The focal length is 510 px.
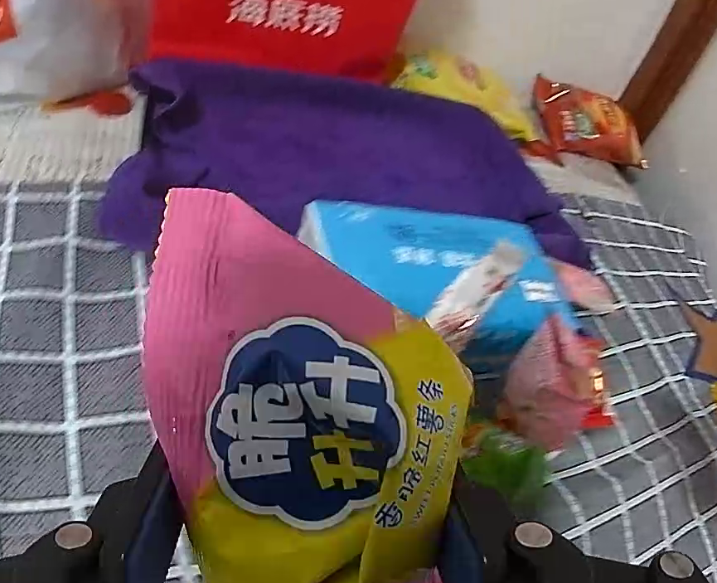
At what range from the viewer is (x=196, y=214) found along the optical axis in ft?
0.338

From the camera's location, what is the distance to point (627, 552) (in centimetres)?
25.5

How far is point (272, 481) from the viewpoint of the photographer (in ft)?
0.270

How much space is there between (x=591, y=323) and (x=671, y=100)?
51.2cm

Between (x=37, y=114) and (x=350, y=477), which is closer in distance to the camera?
(x=350, y=477)

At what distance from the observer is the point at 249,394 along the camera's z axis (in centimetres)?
8.4

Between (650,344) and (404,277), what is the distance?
0.895ft

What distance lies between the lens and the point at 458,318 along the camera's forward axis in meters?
0.227

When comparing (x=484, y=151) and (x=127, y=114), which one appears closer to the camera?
(x=127, y=114)

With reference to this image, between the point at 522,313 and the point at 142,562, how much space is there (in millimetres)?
244

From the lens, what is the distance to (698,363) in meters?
0.401

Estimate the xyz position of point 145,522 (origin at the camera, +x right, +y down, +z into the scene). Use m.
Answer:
(-0.035, 0.039, 0.075)

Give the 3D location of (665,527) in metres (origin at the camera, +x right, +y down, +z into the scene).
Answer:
(0.214, 0.156, 0.274)

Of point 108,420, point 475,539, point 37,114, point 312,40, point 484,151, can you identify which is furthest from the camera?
point 484,151

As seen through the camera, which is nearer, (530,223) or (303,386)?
(303,386)

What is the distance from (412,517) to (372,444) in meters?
0.016

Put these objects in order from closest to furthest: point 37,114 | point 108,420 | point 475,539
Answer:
point 475,539 < point 108,420 < point 37,114

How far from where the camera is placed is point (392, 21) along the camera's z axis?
0.417 meters

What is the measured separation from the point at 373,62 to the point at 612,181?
0.369 meters

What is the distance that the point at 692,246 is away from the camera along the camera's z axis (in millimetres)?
581

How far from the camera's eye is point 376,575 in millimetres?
80

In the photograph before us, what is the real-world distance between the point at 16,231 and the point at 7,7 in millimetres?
181

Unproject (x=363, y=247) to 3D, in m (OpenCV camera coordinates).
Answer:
(0.003, -0.022, 0.262)
